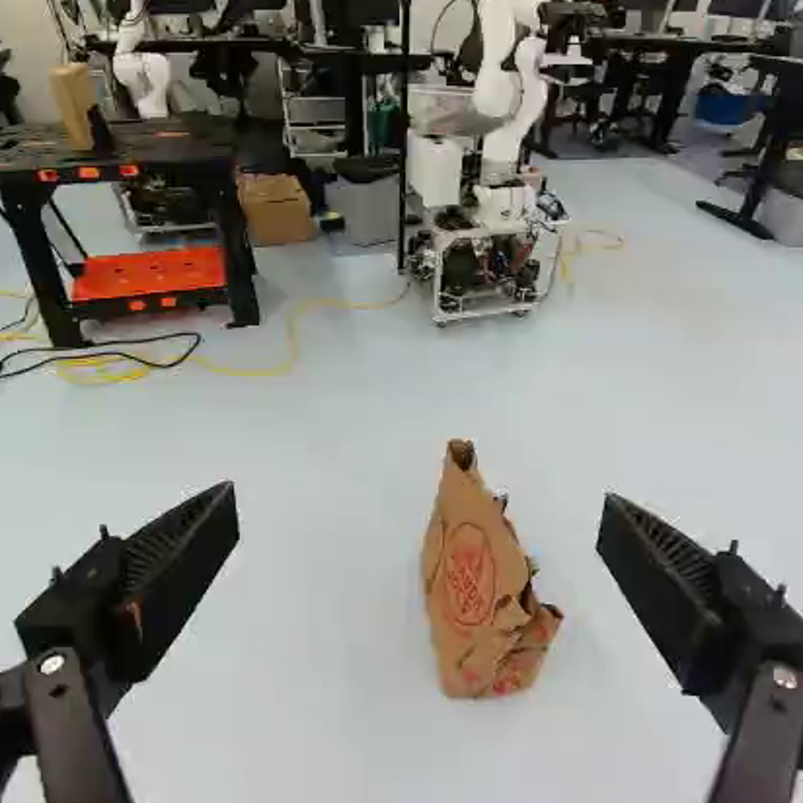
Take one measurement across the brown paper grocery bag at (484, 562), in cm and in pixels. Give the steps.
Real size ≈ 47.3 cm
Edge pixels: (461, 441), (509, 692)
Apparent size = sqrt((509 - 461)^2 + (692 - 441)^2) = 256 px
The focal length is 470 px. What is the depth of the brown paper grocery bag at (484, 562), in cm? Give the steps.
Depth = focal length * real size / apparent size = 470 * 47.3 / 256 = 86.8 cm
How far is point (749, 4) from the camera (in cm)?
386.5
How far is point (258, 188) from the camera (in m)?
2.472
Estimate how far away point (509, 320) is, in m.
1.940
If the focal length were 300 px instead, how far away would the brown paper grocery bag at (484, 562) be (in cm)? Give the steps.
Depth = focal length * real size / apparent size = 300 * 47.3 / 256 = 55.4 cm
